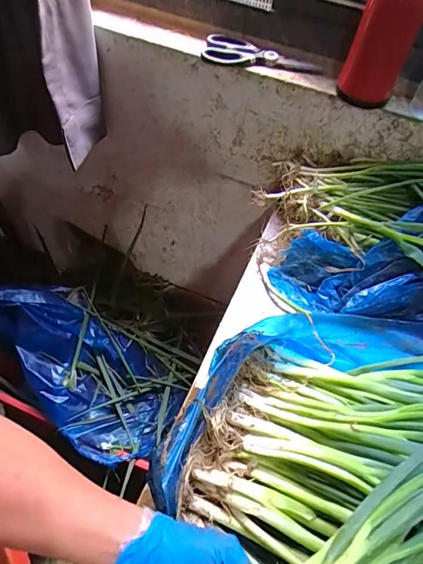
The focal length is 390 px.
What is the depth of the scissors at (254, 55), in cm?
65.8
